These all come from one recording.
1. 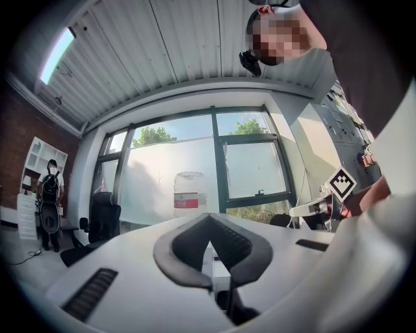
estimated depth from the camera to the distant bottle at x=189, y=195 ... 0.60m.
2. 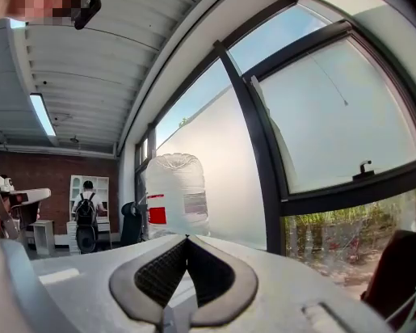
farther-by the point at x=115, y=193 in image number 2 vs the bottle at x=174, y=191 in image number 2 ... 2.35m.
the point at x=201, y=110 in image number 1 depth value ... 1.55m.
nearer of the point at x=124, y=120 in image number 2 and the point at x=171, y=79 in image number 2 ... The point at x=171, y=79 in image number 2.
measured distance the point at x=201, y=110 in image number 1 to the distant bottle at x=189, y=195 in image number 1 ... 1.49m.
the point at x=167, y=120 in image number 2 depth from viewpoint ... 1.71m.
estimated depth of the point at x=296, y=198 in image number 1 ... 0.94m.
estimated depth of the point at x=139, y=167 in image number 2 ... 2.32m.
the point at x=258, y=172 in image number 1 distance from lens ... 1.16m.
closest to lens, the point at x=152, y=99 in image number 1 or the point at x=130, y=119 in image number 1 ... The point at x=152, y=99 in image number 1.
